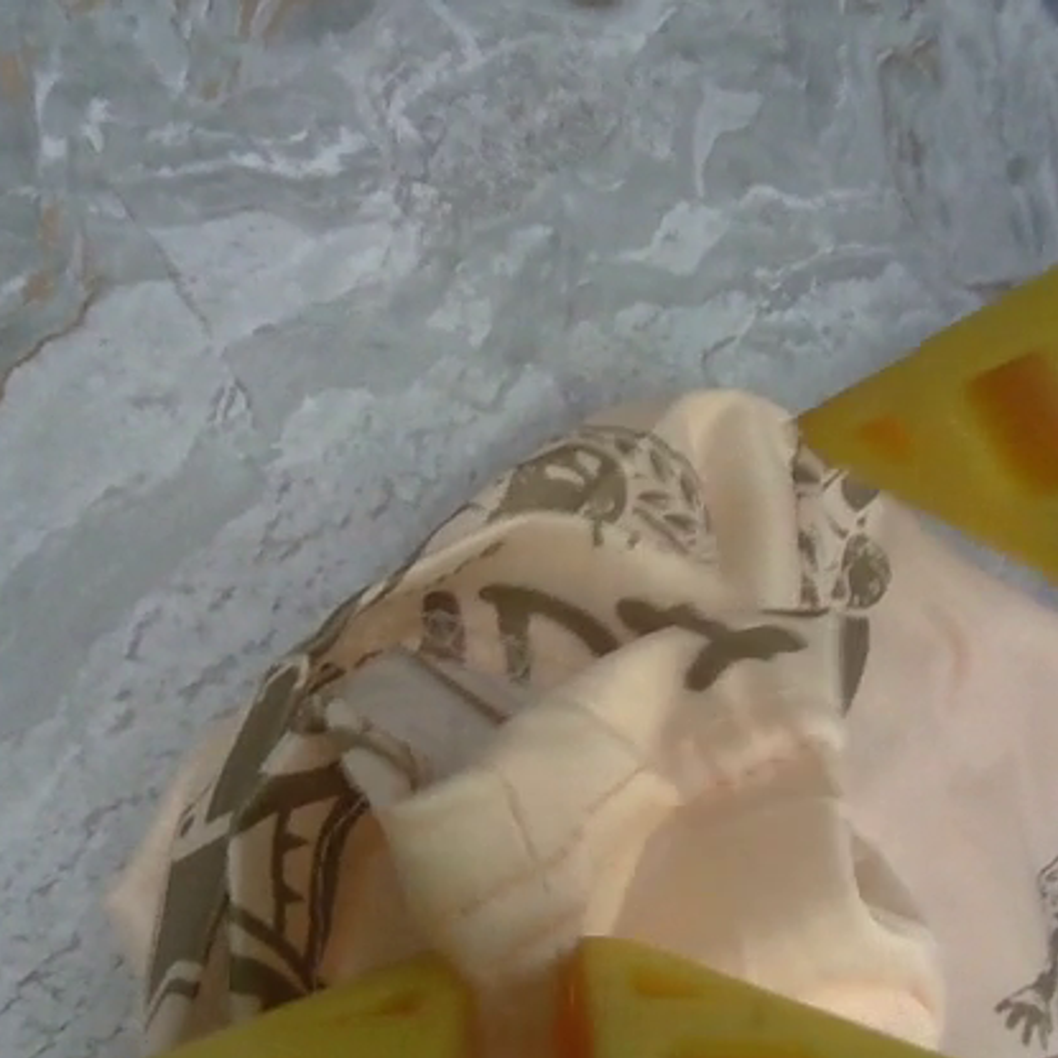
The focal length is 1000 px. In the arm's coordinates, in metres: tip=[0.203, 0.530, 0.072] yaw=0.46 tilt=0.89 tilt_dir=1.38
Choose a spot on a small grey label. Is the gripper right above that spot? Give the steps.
Small grey label: pixel (421, 717)
Going straight down, the gripper lands at: (527, 989)
Gap right in the picture ≈ -0.009 m
Gap up in the picture ≈ 0.025 m
Picture right, in the arm's axes = (cos(yaw), sin(yaw)) = (cos(0.46), sin(0.46)) = (0.896, 0.444)
Picture up, in the arm's axes = (-sin(yaw), cos(yaw)) = (-0.444, 0.896)
Move = gap right × picture right + gap up × picture up = -0.009 × (0.896, 0.444) + 0.025 × (-0.444, 0.896) = (-0.019, 0.018) m
Target = tip + move = (0.203, 0.530) + (-0.019, 0.018) = (0.184, 0.548) m
Distance to move = √((-0.019)² + 0.018²) = 0.026 m
Lined up (within 0.02 m)? 0.026 ≥ 0.02, so no
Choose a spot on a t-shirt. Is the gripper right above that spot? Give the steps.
T-shirt: pixel (641, 740)
Going straight down, the gripper lands at: (527, 989)
Gap right in the picture ≈ 0.013 m
Gap up in the picture ≈ 0.024 m
Picture right, in the arm's axes = (cos(yaw), sin(yaw)) = (cos(0.46), sin(0.46)) = (0.896, 0.444)
Picture up, in the arm's axes = (-sin(yaw), cos(yaw)) = (-0.444, 0.896)
Move = gap right × picture right + gap up × picture up = 0.013 × (0.896, 0.444) + 0.024 × (-0.444, 0.896) = (0.001, 0.027) m
Target = tip + move = (0.203, 0.530) + (0.001, 0.027) = (0.204, 0.557) m
Distance to move = √(0.001² + 0.027²) = 0.027 m
Lined up (within 0.02 m)? 0.027 ≥ 0.02, so no
